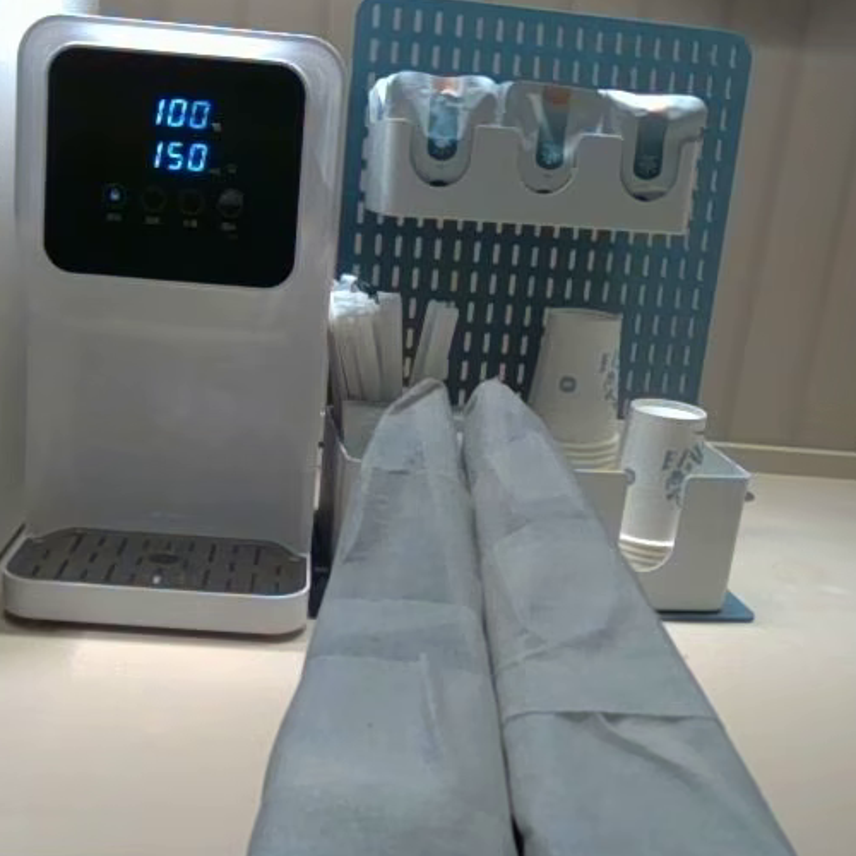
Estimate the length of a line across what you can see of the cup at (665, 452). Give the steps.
Actual size ≈ 10.1 cm
Edges: (665, 399), (665, 548)
Size in pixels = 548 - 399 = 149 px
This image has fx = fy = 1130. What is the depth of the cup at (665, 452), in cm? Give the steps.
Distance = focal length · actual size / size in pixels = 1130 · 10.1 / 149 = 76.6 cm
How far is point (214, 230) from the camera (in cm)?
64.1
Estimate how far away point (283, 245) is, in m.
0.646
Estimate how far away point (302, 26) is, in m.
1.016
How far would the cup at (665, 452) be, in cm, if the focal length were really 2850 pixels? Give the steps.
Distance = focal length · actual size / size in pixels = 2850 · 10.1 / 149 = 193.2 cm
